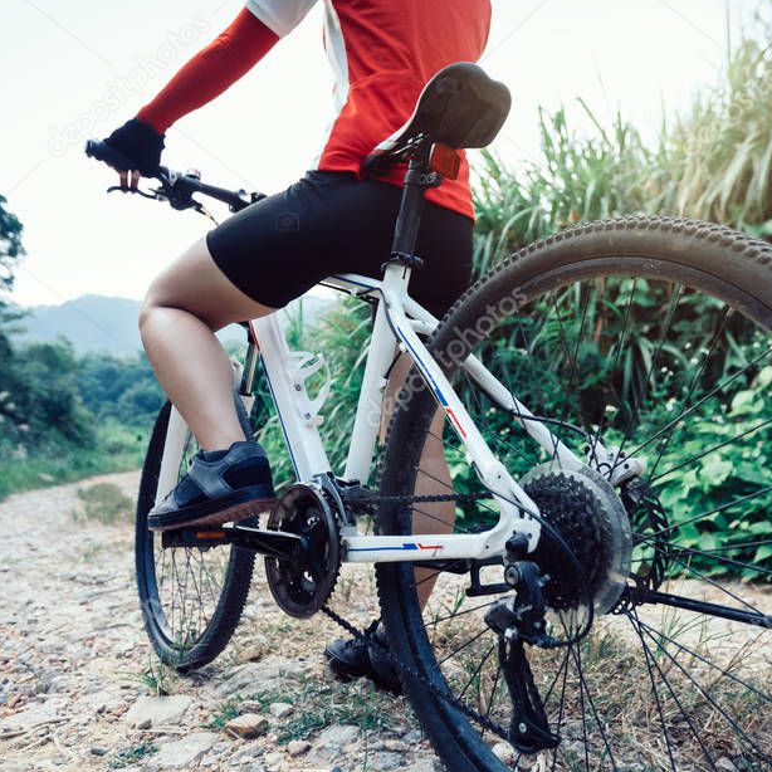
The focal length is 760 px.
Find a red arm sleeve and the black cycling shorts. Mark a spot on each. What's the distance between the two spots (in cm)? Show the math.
Red arm sleeve: pixel (210, 72), depth ≈ 105.8 cm
Black cycling shorts: pixel (340, 242), depth ≈ 101.0 cm
Gap in the image plane ≈ 30.8 cm
Depth gap = 105.8 − 101.0 = 4.8 cm
Total distance = √(gap in the image plane² + depth gap²) = √(30.8² + 4.8²) = 31.2 cm
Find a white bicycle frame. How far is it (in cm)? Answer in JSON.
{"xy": [369, 411], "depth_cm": 108.6}
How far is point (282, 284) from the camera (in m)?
1.043
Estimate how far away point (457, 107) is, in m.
0.904
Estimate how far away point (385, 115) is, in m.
1.015
